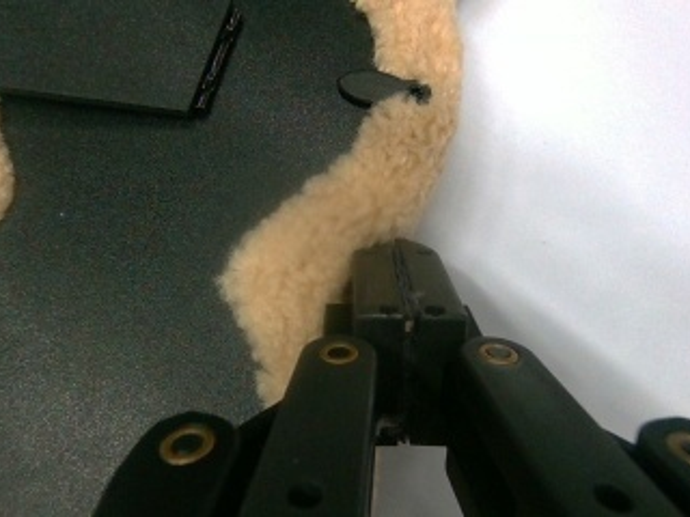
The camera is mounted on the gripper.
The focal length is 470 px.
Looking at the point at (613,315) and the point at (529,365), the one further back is the point at (613,315).
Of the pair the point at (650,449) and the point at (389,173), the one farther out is the point at (389,173).
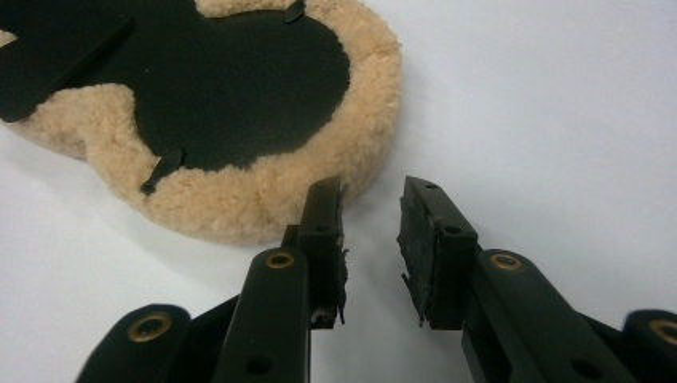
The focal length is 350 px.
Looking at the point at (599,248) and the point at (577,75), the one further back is the point at (577,75).
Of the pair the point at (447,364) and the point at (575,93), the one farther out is the point at (575,93).
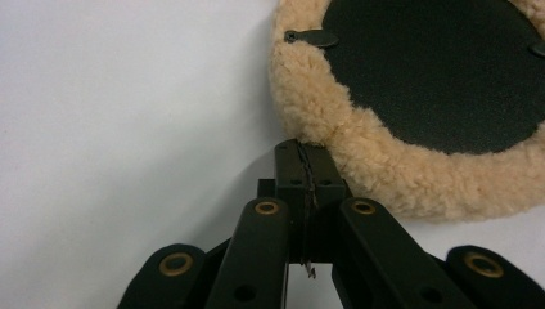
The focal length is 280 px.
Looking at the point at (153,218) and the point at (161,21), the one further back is the point at (161,21).
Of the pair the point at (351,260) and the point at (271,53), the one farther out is the point at (271,53).
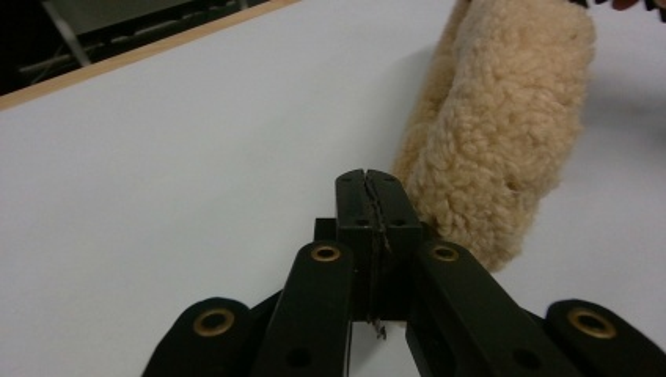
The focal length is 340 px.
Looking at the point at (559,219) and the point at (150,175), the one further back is the point at (150,175).
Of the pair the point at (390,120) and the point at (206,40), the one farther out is the point at (206,40).
